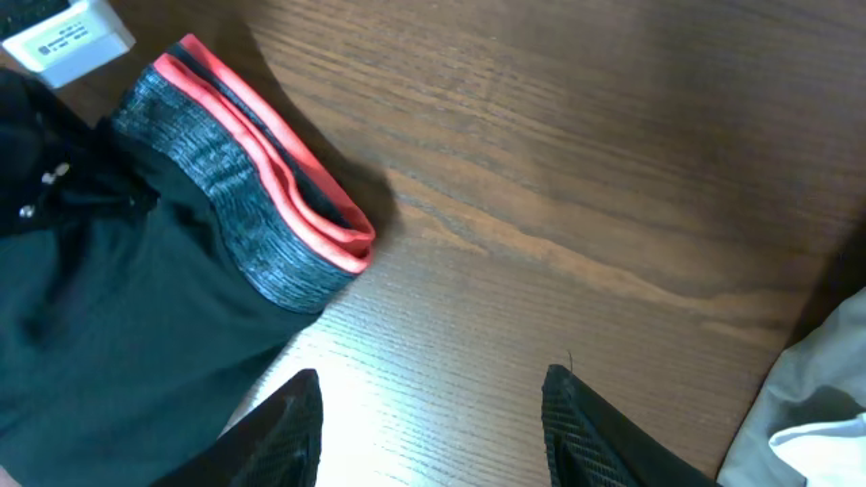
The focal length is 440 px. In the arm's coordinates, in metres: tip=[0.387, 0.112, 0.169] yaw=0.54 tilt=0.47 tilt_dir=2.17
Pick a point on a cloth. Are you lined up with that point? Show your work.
Cloth: at (187, 237)
Where the gripper would land: (438, 308)
Offset right in the picture ≈ -0.153 m
Offset up in the picture ≈ 0.042 m
Picture right, in the arm's axes = (cos(yaw), sin(yaw)) = (cos(0.54), sin(0.54)) = (0.858, 0.514)
Picture up, in the arm's axes = (-sin(yaw), cos(yaw)) = (-0.514, 0.858)
Move = offset right × picture right + offset up × picture up = -0.153 × (0.858, 0.514) + 0.042 × (-0.514, 0.858) = (-0.153, -0.043) m
Goal = tip + move = (0.387, 0.112) + (-0.153, -0.043) = (0.234, 0.069) m
Distance to move = √((-0.153)² + (-0.043)²) = 0.159 m
Lined up (within 0.02 m)? 0.159 ≥ 0.02, so no
